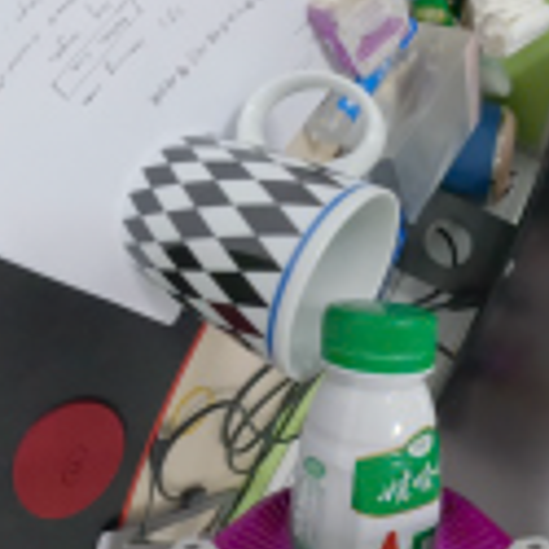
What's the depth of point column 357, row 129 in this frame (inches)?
9.7 in
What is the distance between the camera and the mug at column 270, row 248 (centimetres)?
11.0 cm
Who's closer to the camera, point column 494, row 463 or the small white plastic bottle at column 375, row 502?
the small white plastic bottle at column 375, row 502
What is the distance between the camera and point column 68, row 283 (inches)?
5.8 in
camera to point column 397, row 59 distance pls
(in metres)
0.251 m
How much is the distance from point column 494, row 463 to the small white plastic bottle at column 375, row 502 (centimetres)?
26.8 cm
